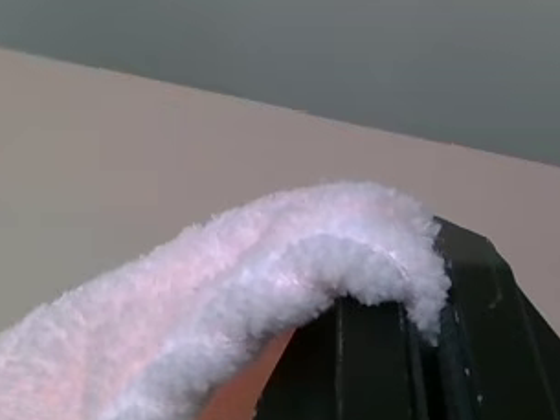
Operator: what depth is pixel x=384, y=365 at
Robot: It's 6.5 cm away.
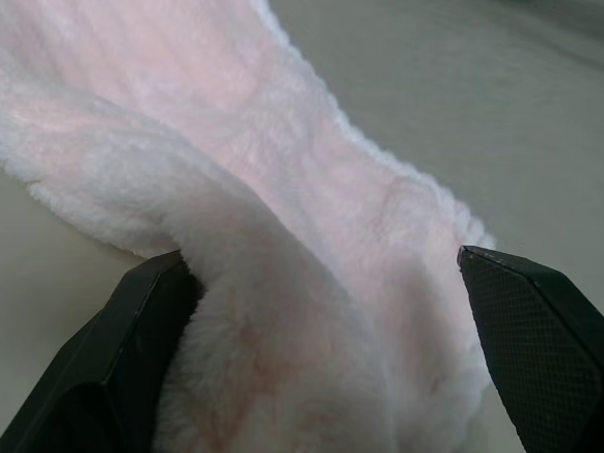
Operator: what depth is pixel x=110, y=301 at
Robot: It's 6.9 cm away.
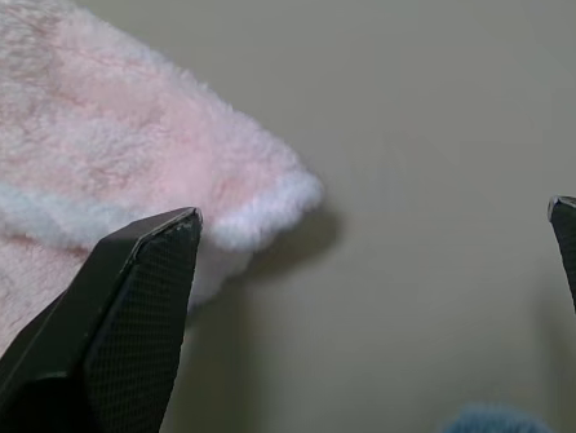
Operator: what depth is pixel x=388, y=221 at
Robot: It's 13.5 cm away.
